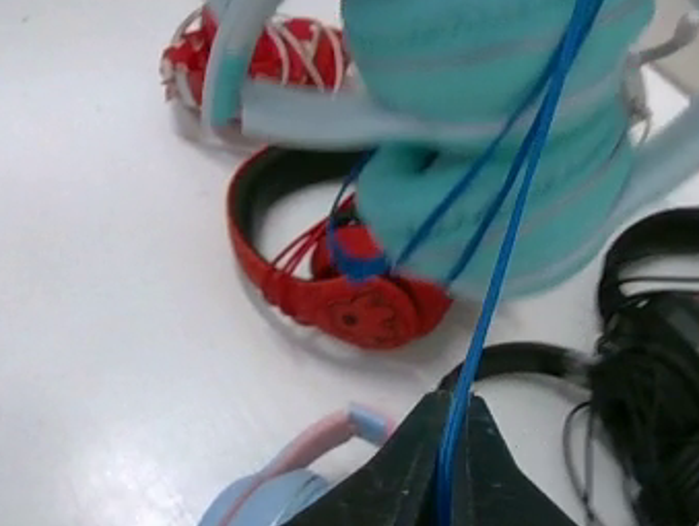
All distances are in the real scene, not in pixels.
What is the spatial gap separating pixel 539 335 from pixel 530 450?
0.285 feet

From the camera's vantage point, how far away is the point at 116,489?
0.451 m

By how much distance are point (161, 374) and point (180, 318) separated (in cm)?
4.1

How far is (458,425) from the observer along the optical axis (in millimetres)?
121

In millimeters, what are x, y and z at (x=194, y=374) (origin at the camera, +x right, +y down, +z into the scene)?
(-90, 67, 499)

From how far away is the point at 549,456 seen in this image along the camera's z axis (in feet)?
1.538

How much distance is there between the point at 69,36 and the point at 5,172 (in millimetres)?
157

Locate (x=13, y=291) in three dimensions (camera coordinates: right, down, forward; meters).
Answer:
(-0.203, 0.019, 0.534)

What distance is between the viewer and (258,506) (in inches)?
14.50

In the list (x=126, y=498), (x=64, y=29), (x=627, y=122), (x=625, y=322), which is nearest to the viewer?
(x=627, y=122)

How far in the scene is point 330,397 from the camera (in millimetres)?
491

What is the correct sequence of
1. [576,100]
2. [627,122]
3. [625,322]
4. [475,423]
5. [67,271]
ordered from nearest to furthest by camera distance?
[475,423] < [576,100] < [627,122] < [625,322] < [67,271]

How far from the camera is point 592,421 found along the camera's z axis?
48.4 centimetres

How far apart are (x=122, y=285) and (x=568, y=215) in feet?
1.195

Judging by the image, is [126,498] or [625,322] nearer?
[126,498]

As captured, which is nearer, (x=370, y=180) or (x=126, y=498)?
(x=370, y=180)

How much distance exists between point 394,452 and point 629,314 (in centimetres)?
41.5

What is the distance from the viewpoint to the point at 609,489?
17.93 inches

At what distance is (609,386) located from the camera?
17.52 inches

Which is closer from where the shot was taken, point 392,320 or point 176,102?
point 392,320

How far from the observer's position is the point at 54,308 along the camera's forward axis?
0.526 m

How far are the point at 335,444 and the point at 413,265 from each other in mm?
196

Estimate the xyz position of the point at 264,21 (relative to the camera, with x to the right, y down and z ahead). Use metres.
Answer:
(-0.022, -0.067, 0.235)
